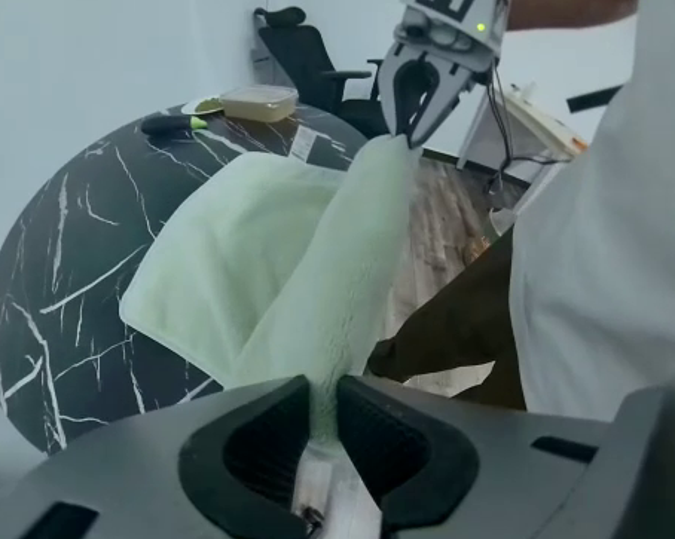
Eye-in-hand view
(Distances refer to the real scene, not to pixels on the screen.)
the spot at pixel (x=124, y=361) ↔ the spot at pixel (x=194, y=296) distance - 3.7 inches.
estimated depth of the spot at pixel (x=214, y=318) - 7.0 inches.
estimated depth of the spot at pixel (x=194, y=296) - 7.3 inches.
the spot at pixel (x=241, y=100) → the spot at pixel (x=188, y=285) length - 16.4 inches.
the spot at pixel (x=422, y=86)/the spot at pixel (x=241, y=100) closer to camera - The spot at pixel (x=422, y=86).
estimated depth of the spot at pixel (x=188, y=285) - 7.5 inches.
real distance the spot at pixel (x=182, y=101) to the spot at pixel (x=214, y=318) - 43.3 inches.
